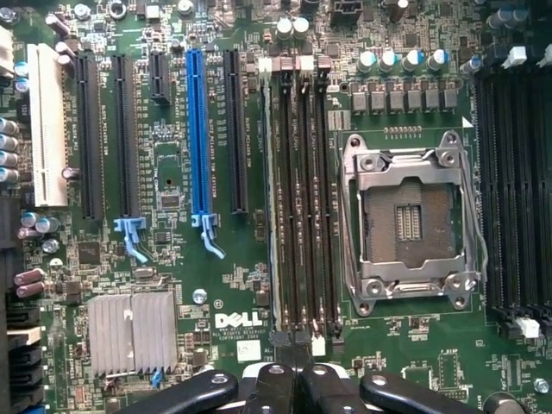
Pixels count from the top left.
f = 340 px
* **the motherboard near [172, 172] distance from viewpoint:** 19 cm
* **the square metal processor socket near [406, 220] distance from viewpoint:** 19 cm
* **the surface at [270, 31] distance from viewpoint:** 19 cm
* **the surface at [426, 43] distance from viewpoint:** 20 cm
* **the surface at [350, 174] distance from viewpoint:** 19 cm
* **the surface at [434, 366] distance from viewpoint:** 20 cm
